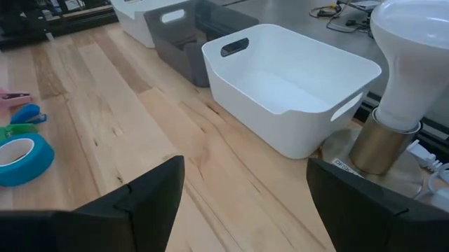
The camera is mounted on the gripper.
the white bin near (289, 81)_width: 20.8 cm
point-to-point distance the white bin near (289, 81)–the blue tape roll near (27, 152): 37.7 cm
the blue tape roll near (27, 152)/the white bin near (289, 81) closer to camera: the blue tape roll
